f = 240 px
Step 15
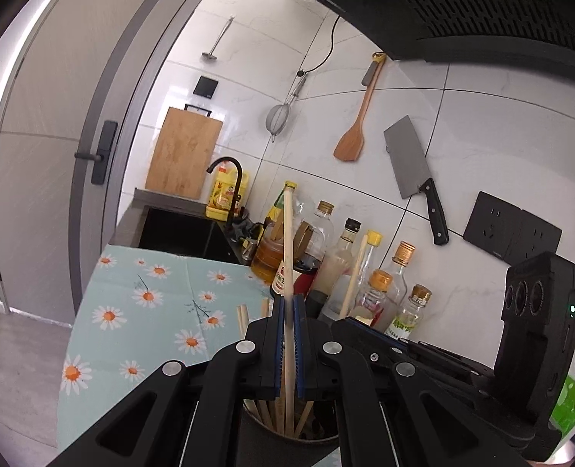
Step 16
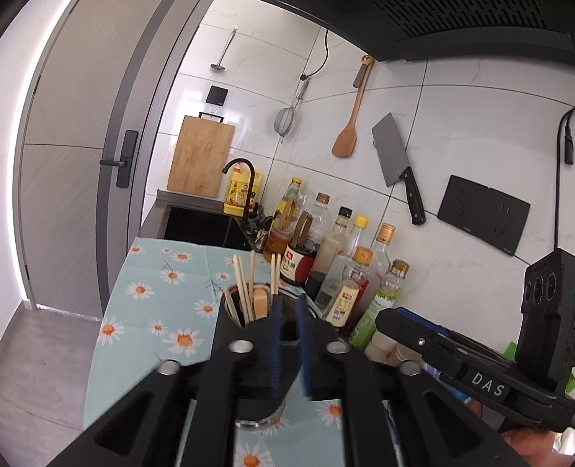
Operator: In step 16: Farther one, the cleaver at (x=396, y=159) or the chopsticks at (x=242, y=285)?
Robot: The cleaver.
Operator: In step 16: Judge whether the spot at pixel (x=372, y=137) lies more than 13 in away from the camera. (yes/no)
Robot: Yes.
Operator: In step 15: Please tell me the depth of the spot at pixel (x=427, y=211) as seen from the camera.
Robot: 15.1 in.
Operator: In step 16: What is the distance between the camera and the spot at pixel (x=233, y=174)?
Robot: 42.6 in.
